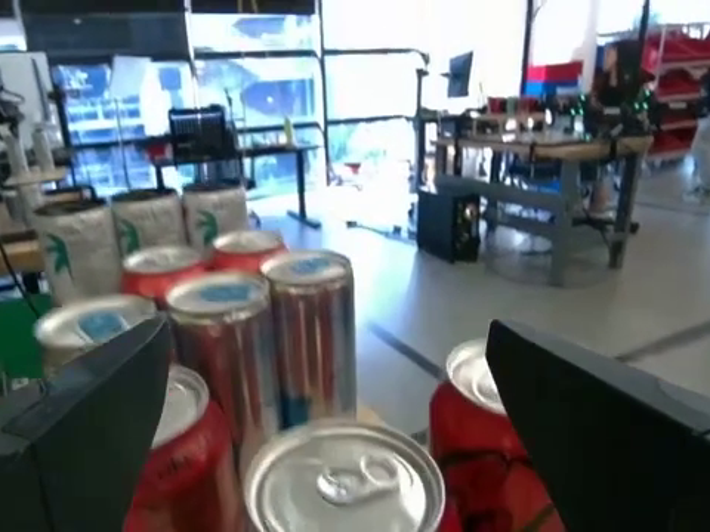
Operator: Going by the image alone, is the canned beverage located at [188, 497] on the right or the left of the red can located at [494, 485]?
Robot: left
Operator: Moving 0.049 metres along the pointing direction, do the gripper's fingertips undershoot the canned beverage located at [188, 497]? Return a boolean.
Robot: false
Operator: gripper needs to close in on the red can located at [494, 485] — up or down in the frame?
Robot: down
